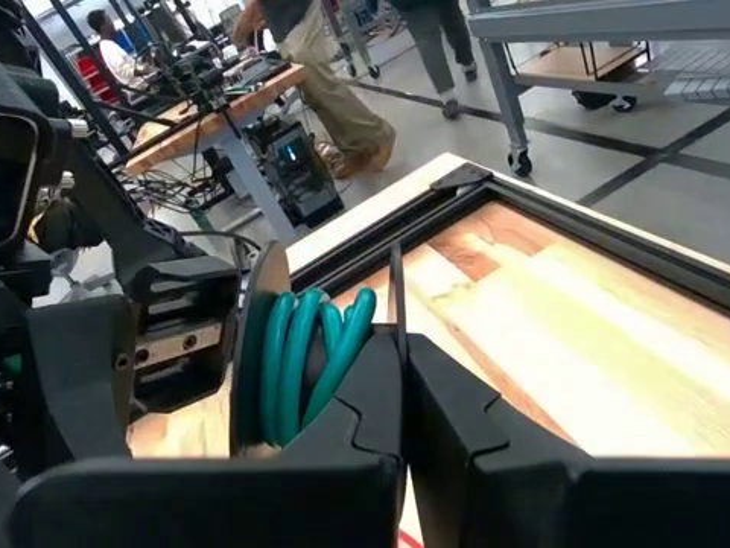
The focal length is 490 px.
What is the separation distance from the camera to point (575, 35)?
4.901ft

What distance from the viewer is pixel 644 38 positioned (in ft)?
4.22

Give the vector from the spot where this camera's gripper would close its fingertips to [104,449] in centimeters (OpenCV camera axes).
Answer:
(-6.8, 2.3, 0.2)

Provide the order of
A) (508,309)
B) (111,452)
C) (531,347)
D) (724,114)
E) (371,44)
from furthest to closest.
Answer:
(371,44), (724,114), (508,309), (531,347), (111,452)

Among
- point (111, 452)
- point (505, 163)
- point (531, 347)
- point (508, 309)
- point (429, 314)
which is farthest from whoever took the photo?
point (505, 163)

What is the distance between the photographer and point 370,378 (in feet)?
0.26

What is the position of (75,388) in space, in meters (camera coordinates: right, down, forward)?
(-0.072, 0.029, 0.121)

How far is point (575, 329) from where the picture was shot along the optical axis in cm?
39.9

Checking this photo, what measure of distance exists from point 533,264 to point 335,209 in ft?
7.83

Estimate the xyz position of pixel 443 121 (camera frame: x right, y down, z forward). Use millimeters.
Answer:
(503, -984, 3169)

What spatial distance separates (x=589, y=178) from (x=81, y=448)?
2.16 m

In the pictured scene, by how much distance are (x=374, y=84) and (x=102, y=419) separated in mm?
4889

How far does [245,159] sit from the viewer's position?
2.06m

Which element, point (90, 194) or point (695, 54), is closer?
point (90, 194)

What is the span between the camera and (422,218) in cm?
60.9

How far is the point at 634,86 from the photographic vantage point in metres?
1.48

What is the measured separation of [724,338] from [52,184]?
0.40m

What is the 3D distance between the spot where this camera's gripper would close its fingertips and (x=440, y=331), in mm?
364

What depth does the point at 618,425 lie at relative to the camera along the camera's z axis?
32.3 cm

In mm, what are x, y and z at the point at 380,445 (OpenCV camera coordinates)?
(2, 21, 60)

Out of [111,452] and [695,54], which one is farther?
[695,54]

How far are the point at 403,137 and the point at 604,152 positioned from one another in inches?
56.14

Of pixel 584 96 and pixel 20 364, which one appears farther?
pixel 584 96

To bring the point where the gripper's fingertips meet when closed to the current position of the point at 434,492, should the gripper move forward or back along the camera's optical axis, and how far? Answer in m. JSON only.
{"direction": "back", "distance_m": 0.032}

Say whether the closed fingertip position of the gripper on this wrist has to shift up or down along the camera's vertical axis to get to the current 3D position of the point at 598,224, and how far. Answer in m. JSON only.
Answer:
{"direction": "up", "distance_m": 0.064}

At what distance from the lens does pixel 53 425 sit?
0.369 ft

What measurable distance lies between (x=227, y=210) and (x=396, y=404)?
10.887 ft
